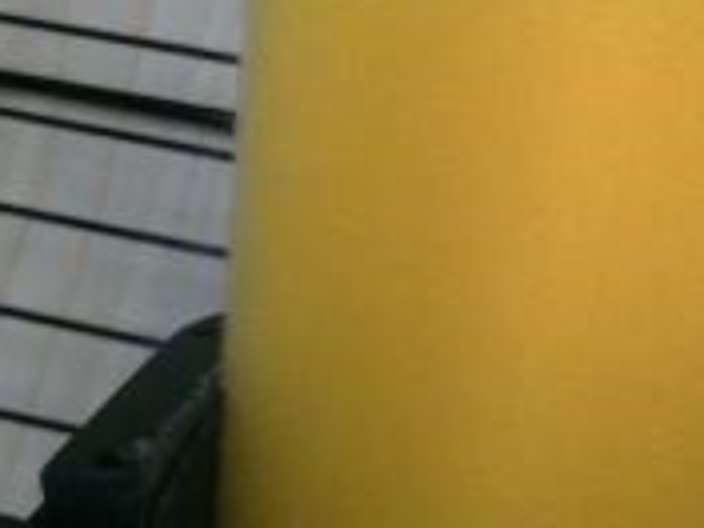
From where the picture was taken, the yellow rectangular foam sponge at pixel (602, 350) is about 7 cm away.
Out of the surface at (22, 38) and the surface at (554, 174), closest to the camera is the surface at (554, 174).
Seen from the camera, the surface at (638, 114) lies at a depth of 7 cm.
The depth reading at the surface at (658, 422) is 7 cm.
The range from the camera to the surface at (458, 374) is 7 cm.
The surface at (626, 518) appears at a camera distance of 7 cm.
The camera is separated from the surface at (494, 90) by 8 cm.
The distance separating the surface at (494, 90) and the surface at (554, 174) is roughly 1 cm.
